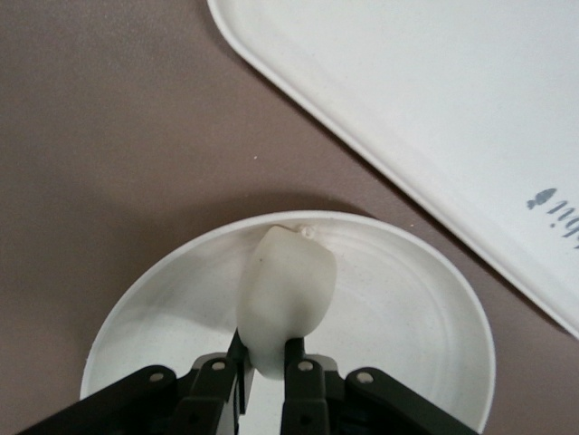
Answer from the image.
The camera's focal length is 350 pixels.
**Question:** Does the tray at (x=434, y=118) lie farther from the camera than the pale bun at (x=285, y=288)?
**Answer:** yes

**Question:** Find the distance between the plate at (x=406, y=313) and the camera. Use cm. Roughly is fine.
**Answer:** Depth: 18 cm.

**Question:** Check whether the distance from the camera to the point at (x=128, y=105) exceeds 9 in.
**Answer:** no

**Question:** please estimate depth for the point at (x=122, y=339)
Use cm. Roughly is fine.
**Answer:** Around 16 cm.

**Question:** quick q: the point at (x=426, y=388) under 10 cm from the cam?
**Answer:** no

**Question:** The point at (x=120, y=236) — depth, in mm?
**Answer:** Maybe 156 mm.

